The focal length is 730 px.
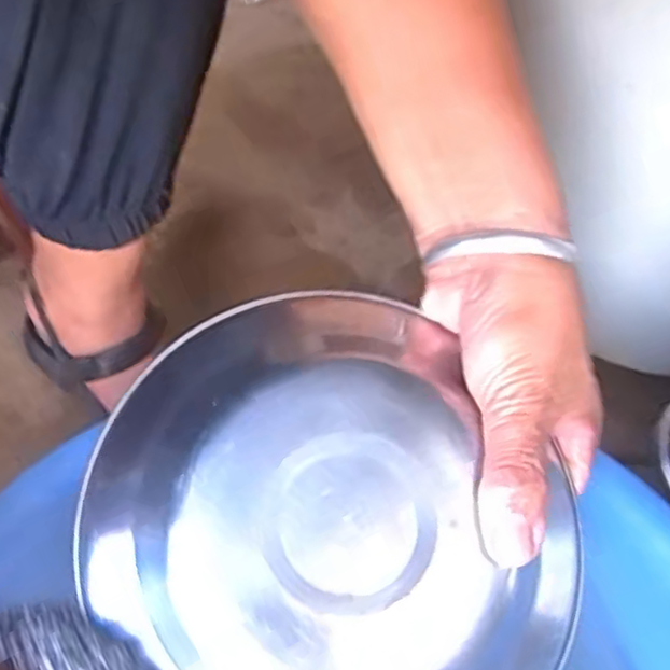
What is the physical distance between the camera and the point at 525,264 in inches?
10.73

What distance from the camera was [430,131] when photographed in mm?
295

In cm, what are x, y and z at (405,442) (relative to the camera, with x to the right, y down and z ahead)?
(2.6, 4.0, 26.7)

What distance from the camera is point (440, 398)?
0.281 meters

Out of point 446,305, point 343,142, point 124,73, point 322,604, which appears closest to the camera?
point 322,604

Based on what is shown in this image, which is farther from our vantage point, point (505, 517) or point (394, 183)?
point (394, 183)

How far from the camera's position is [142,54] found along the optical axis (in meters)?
0.266

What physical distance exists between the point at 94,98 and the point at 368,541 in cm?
19.1

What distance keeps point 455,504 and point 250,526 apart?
7.3cm

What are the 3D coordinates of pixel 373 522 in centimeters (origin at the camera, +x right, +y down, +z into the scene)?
(1.4, 6.6, 25.2)

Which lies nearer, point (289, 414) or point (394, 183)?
point (289, 414)

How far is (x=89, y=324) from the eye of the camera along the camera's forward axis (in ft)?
1.357

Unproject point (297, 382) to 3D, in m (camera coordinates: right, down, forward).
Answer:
(-0.014, 0.018, 0.266)

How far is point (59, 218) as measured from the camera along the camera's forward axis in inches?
13.58

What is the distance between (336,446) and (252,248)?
45.8cm

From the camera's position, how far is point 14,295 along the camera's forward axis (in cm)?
66.1

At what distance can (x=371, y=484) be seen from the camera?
0.256m

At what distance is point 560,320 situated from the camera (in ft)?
0.895

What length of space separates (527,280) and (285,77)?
0.637 meters

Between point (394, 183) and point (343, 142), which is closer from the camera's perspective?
point (394, 183)

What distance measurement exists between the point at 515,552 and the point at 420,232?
138 mm

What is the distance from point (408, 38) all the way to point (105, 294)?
0.701 ft

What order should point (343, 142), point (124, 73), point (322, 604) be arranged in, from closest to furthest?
point (322, 604) → point (124, 73) → point (343, 142)
